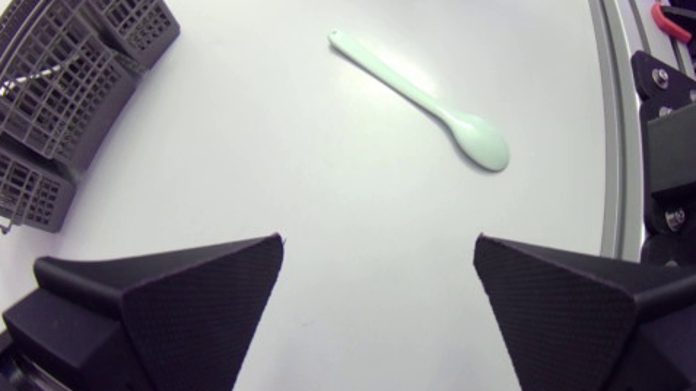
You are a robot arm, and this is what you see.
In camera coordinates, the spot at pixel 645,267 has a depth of 0.047 meters.
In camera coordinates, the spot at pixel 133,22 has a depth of 0.180 meters.
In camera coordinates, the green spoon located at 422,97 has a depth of 0.185 meters.
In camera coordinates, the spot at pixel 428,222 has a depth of 0.168 meters.
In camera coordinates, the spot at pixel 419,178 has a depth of 0.175 meters.
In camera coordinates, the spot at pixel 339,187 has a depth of 0.179 meters.
